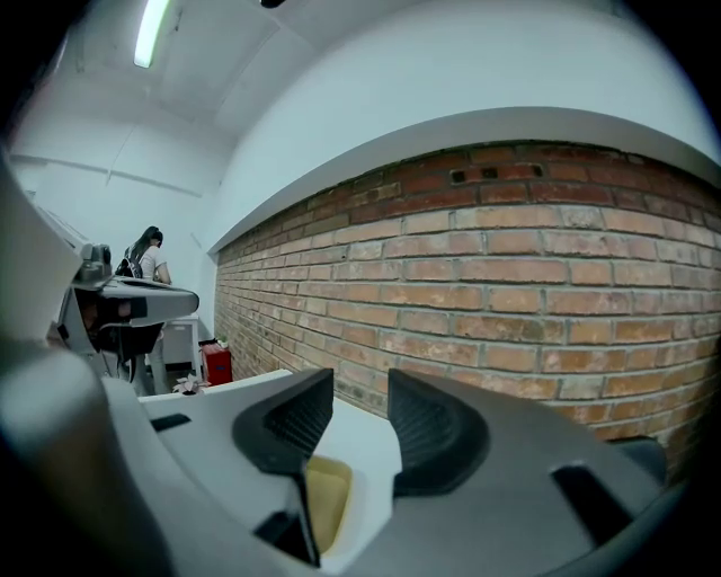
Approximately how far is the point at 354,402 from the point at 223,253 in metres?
1.877

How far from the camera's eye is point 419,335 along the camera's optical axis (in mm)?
364

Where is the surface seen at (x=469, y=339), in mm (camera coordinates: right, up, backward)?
(223, -109, -302)

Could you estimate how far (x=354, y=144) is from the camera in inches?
13.29

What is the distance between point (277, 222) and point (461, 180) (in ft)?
2.644

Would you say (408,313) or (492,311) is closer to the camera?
(492,311)

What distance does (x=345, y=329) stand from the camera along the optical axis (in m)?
0.483

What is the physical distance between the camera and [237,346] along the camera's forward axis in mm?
1035

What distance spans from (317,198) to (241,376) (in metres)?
1.256

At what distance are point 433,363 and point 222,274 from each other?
190.2cm

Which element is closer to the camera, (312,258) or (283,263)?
(312,258)

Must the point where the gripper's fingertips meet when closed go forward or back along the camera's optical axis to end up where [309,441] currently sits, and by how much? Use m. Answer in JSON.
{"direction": "back", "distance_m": 0.035}

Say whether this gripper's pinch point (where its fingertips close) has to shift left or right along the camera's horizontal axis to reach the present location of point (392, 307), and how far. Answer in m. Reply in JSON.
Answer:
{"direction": "right", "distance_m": 0.088}

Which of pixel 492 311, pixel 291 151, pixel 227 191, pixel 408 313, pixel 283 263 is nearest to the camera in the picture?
pixel 492 311

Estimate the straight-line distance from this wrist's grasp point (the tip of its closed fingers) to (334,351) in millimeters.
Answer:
426

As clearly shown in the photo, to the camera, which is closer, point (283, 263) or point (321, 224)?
point (321, 224)

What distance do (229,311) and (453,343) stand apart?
1.532m

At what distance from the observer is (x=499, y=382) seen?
0.835ft

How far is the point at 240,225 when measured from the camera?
2.764 ft

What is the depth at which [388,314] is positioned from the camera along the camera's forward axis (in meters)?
0.411

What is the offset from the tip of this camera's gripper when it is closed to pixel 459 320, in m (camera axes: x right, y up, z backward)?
(0.212, -0.018, -0.212)

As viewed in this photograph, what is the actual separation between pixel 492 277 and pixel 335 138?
20.64 inches

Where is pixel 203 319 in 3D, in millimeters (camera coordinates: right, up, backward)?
(-1808, -384, -1541)

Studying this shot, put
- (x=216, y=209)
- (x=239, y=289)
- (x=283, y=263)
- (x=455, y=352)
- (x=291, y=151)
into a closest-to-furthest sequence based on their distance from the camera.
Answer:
(x=455, y=352)
(x=291, y=151)
(x=283, y=263)
(x=239, y=289)
(x=216, y=209)

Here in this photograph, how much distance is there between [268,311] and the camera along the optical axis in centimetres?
75.8

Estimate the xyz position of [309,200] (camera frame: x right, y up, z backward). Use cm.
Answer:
(-20.8, 35.8, -64.5)

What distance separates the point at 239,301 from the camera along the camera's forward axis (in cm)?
103.6
